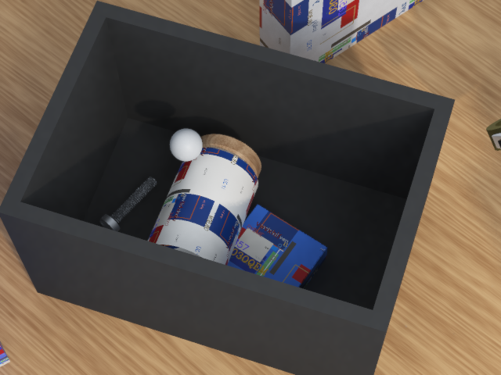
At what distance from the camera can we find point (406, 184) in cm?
104.1

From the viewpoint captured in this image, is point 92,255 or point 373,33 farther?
point 373,33

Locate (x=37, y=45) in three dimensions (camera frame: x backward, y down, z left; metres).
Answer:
(-1.145, -0.138, 0.206)

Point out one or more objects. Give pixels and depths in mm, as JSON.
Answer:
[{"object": "ball", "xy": [185, 144], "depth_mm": 985}, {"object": "jar", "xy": [209, 200], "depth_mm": 974}]

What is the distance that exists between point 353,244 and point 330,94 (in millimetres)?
162

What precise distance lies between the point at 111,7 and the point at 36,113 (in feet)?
0.633

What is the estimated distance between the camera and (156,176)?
1.078 m

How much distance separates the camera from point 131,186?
107.4 centimetres

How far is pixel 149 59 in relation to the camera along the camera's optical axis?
99.4cm

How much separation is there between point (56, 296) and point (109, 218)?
8.2 centimetres

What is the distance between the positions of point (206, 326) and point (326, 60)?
308 mm

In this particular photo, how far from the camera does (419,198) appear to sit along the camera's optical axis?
88.1 cm

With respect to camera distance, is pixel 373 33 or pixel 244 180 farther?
pixel 373 33

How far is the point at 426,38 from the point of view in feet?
3.750

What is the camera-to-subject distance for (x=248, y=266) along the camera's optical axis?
1.011 m

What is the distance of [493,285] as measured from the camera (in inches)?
40.59

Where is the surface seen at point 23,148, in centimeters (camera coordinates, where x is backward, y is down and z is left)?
(-109.6, -3.7, 21.1)

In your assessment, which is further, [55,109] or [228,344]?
[228,344]
